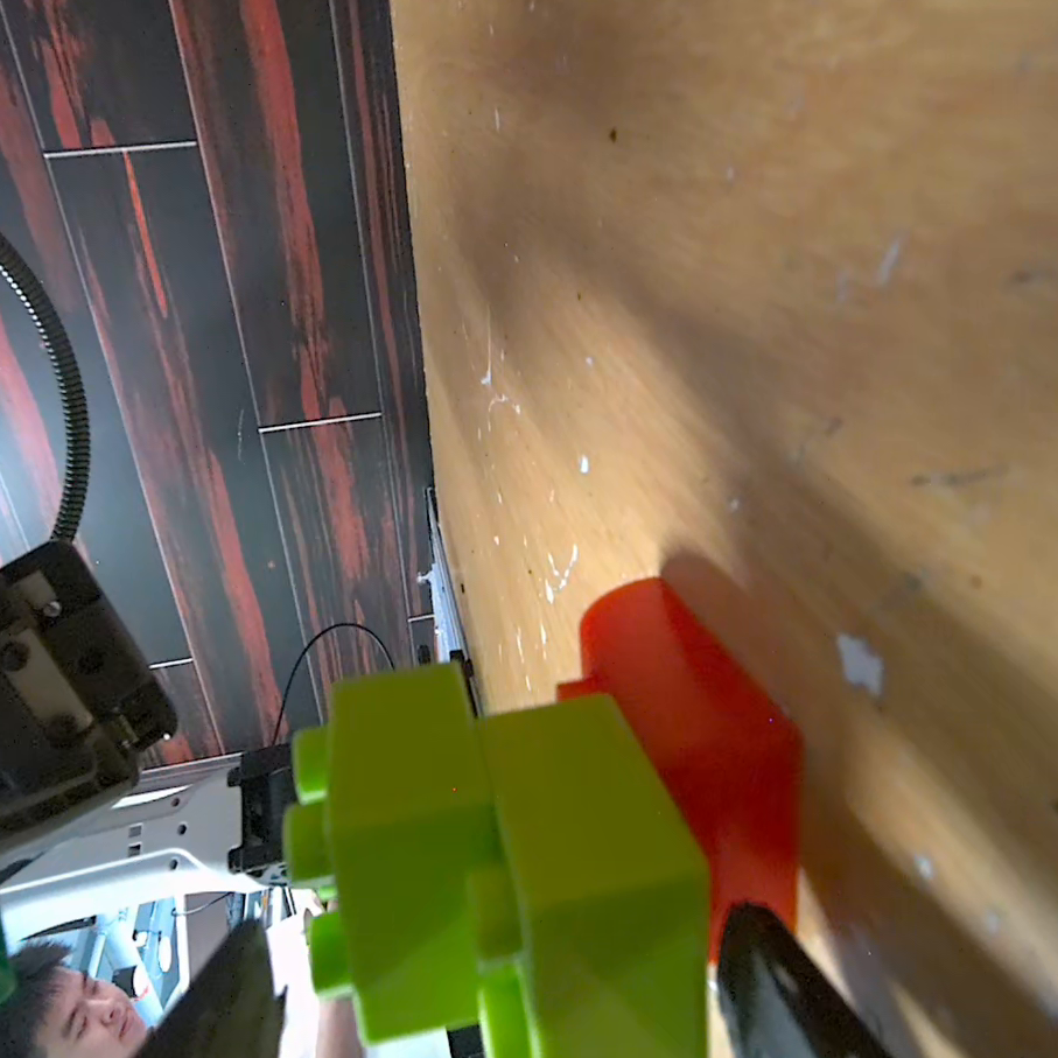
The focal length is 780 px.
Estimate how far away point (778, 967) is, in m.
0.083
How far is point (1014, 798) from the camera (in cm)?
6.1
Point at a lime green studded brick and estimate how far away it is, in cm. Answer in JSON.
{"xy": [504, 853], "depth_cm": 8.3}
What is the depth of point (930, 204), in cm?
6.2
